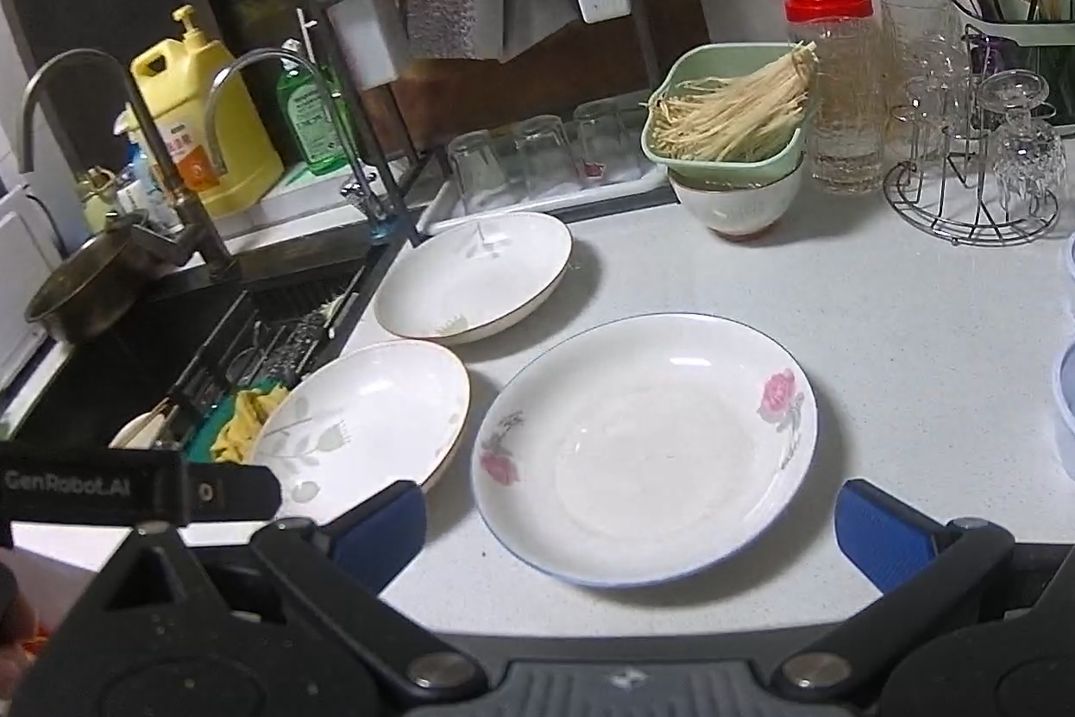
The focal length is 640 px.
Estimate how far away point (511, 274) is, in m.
0.575
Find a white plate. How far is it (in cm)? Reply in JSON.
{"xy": [652, 443], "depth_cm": 38.3}
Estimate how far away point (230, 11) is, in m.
0.770
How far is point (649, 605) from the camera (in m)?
0.306
